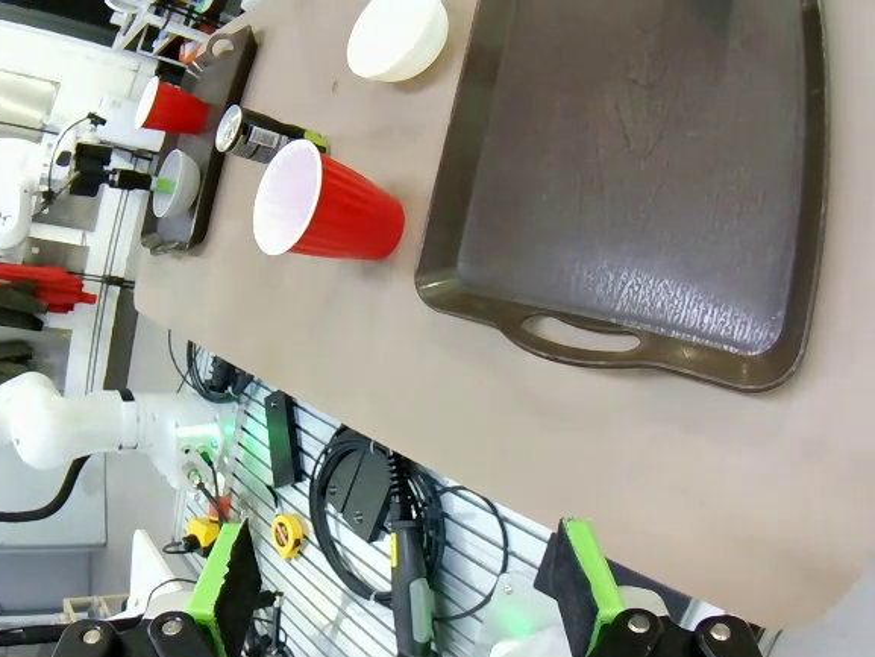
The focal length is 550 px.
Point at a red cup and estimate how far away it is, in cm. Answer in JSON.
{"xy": [317, 208], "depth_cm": 39.8}
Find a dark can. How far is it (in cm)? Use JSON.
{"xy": [249, 135], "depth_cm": 50.6}
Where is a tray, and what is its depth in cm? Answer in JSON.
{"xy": [634, 175], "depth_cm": 32.1}
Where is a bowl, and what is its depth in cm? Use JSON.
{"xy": [398, 37], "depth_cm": 43.6}
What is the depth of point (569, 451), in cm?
35.2
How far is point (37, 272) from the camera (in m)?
3.17
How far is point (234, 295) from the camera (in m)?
0.71
